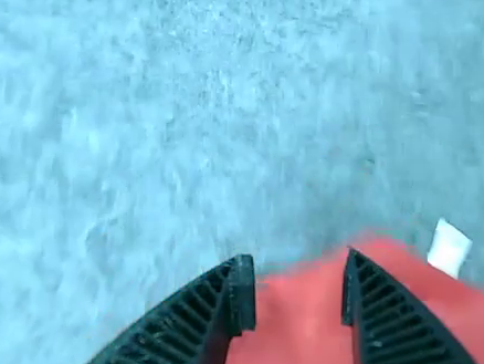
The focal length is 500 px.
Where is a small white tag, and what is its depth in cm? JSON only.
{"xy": [448, 246], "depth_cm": 17.3}
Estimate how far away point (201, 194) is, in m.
0.161
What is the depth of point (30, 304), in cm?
15.4
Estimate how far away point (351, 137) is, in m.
0.166
